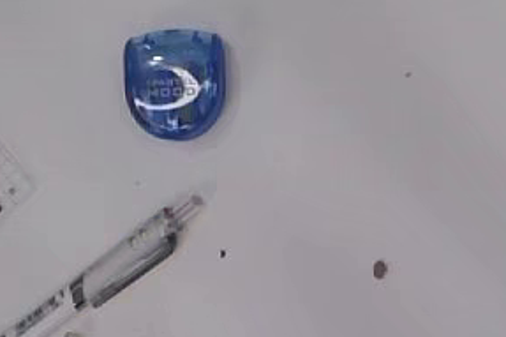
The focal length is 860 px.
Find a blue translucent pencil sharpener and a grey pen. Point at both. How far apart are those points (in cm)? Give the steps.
Blue translucent pencil sharpener: pixel (171, 67), depth ≈ 31.5 cm
Grey pen: pixel (152, 240), depth ≈ 33.1 cm
Offset across the image ≈ 6.3 cm
Depth offset = 33.1 − 31.5 = 1.6 cm
Total distance = √(offset across the image² + depth offset²) = √(6.3² + 1.6²) = 6.5 cm
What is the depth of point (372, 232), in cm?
32.7
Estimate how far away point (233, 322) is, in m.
0.338
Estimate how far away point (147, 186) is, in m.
0.339
